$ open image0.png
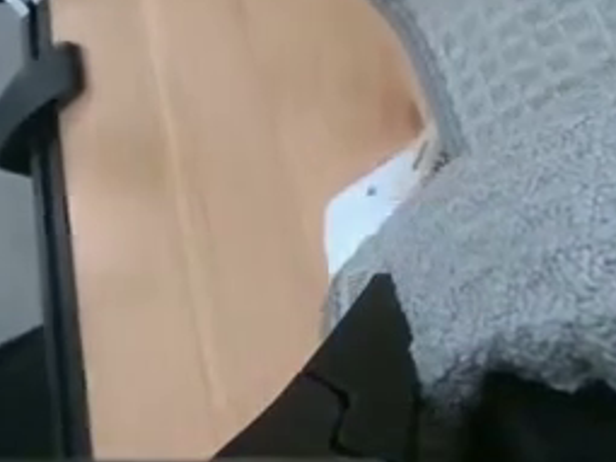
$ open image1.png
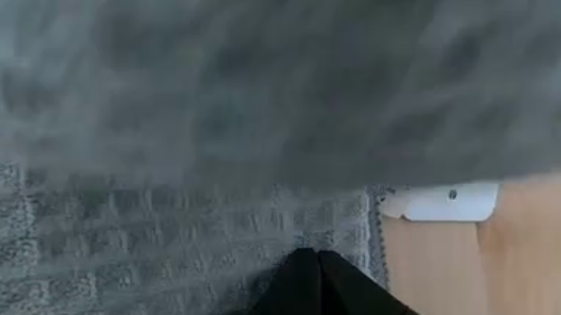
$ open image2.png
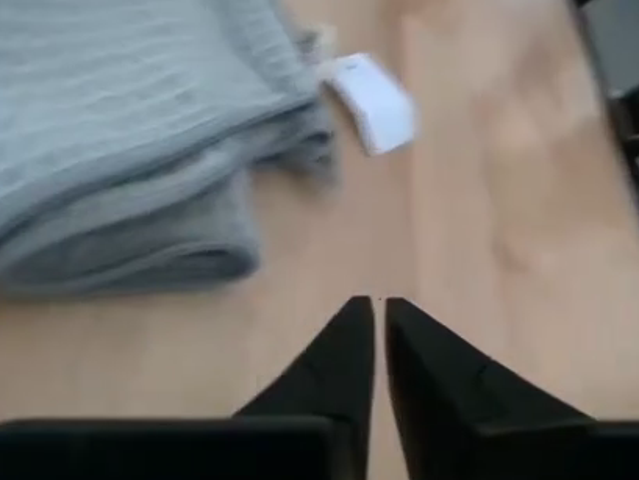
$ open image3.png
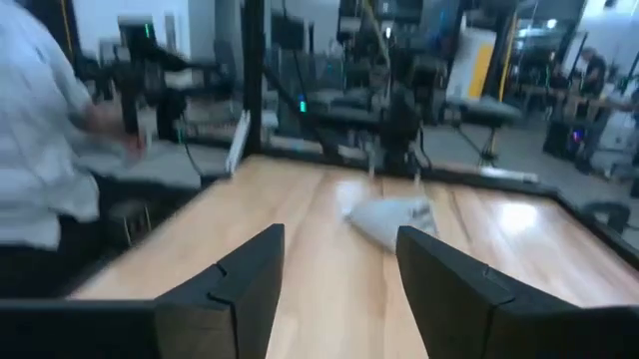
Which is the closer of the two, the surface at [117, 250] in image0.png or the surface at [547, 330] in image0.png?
Of the surface at [117, 250] in image0.png and the surface at [547, 330] in image0.png, the one in front from the camera's view is the surface at [547, 330] in image0.png.
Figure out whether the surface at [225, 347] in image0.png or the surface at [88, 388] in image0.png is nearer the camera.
Measured from the camera, the closer of the surface at [88, 388] in image0.png and the surface at [225, 347] in image0.png is the surface at [225, 347] in image0.png.
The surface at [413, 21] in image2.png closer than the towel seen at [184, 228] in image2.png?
no
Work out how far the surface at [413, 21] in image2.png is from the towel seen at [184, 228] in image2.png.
Measured in 3D, the distance from the surface at [413, 21] in image2.png to the towel seen at [184, 228] in image2.png is 21.0 cm.
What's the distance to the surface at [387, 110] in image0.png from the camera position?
The surface at [387, 110] in image0.png is at a depth of 21.5 cm.
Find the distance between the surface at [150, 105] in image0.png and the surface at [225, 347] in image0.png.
The surface at [225, 347] in image0.png lies at a distance from the surface at [150, 105] in image0.png of about 10.0 cm.
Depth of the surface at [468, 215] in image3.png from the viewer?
The surface at [468, 215] in image3.png lies at roughly 61.1 cm from the camera.
